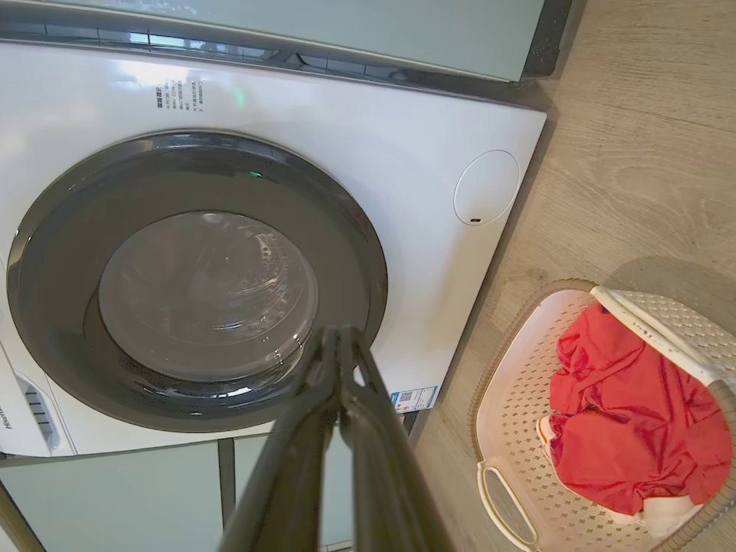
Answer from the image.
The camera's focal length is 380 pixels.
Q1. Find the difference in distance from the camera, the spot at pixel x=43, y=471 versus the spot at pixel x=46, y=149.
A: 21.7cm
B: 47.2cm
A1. A

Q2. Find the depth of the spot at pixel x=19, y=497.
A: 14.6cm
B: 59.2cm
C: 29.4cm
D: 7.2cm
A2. B

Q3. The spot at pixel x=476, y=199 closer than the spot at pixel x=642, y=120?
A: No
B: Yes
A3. A

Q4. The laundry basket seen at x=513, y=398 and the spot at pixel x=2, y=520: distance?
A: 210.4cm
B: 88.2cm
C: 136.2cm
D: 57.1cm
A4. B

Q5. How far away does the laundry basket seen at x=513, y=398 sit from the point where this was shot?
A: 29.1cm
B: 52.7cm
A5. B

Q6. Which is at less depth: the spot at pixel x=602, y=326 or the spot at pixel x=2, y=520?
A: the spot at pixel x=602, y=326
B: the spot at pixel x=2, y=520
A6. A

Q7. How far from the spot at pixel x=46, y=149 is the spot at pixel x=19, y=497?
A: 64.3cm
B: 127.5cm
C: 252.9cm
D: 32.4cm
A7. A

